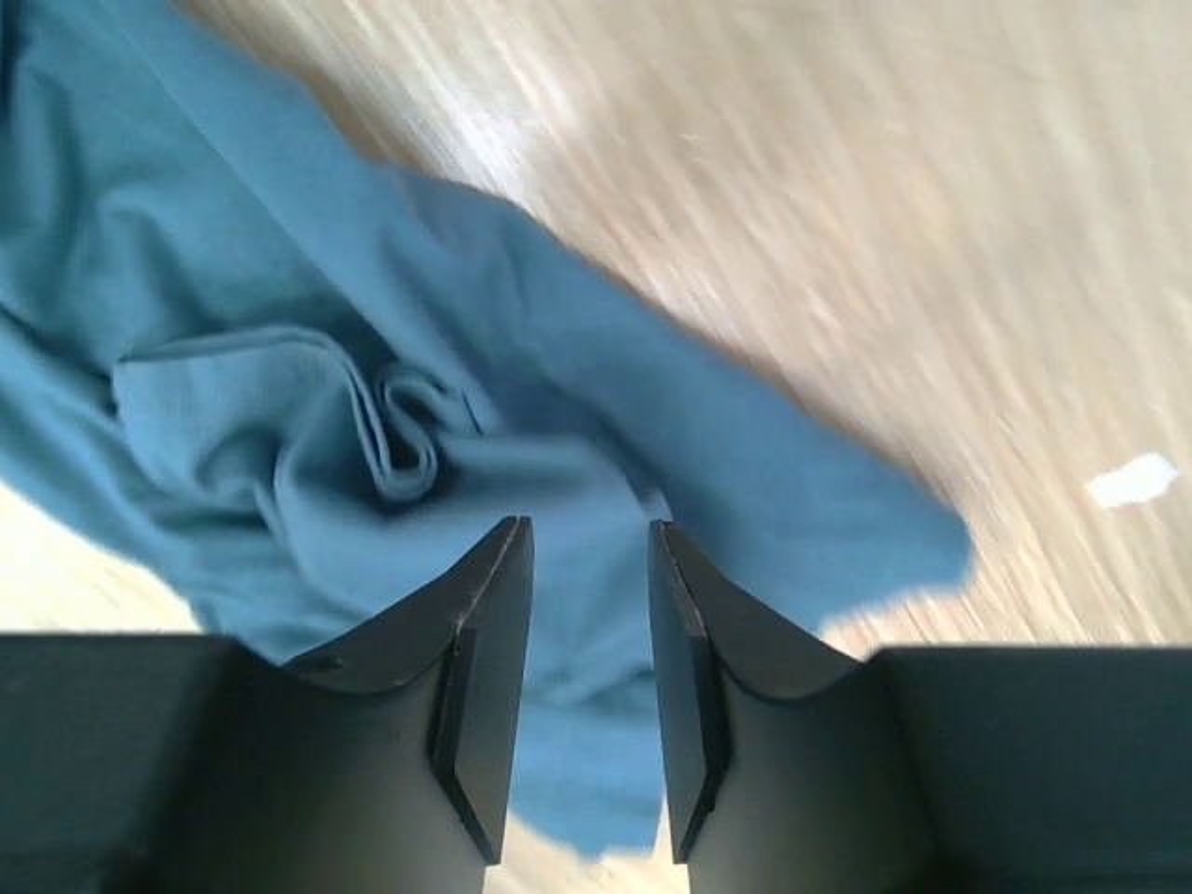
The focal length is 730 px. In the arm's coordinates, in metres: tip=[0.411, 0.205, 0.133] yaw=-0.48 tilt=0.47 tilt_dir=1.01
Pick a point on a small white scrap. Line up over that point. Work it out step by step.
Small white scrap: at (1144, 479)
Going straight down, the gripper lands at: (577, 376)
Offset right in the picture ≈ 0.220 m
Offset up in the picture ≈ -0.046 m
Picture right, in the arm's axes = (cos(yaw), sin(yaw)) = (cos(-0.48), sin(-0.48)) = (0.887, -0.462)
Picture up, in the arm's axes = (-sin(yaw), cos(yaw)) = (0.462, 0.887)
Move = offset right · picture right + offset up · picture up = 0.220 · (0.887, -0.462) + (-0.046) · (0.462, 0.887) = (0.174, -0.142) m
New position = tip + move = (0.411, 0.205) + (0.174, -0.142) = (0.585, 0.063) m
Distance to move = √(0.174² + (-0.142)²) = 0.225 m
Already lined up (within 0.02 m)? 0.225 ≥ 0.02, so no
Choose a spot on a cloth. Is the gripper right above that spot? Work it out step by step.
Cloth: at (300, 362)
Going straight down, the gripper lands at: (577, 376)
Offset right in the picture ≈ -0.085 m
Offset up in the picture ≈ 0.011 m
Picture right, in the arm's axes = (cos(yaw), sin(yaw)) = (cos(-0.48), sin(-0.48)) = (0.887, -0.462)
Picture up, in the arm's axes = (-sin(yaw), cos(yaw)) = (0.462, 0.887)
Move = offset right · picture right + offset up · picture up = -0.085 · (0.887, -0.462) + 0.011 · (0.462, 0.887) = (-0.070, 0.049) m
New position = tip + move = (0.411, 0.205) + (-0.070, 0.049) = (0.341, 0.254) m
Distance to move = √((-0.070)² + 0.049²) = 0.085 m
Lined up (within 0.02 m)? 0.085 ≥ 0.02, so no
